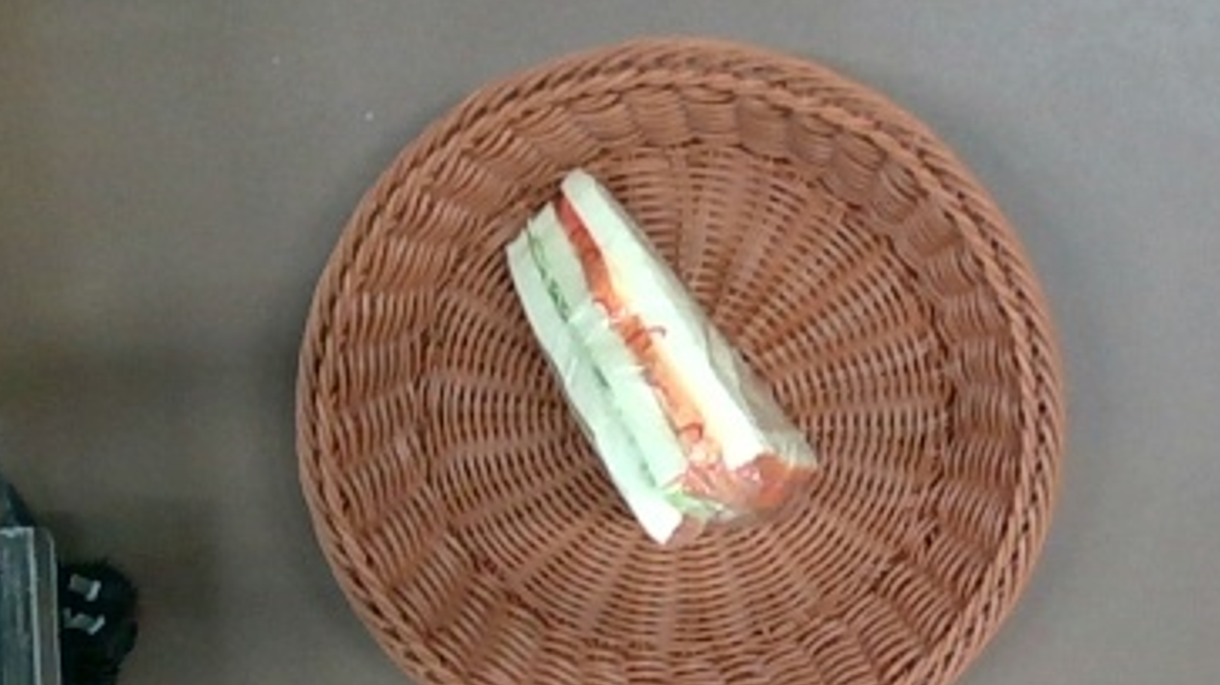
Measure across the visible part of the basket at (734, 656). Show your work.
Physical size ≈ 29.2 cm
Edges: (297, 414), (1060, 414)
Apparent size = 1060 - 297 = 763 px
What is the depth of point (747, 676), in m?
0.556
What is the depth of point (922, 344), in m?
0.533
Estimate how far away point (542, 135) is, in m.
0.491
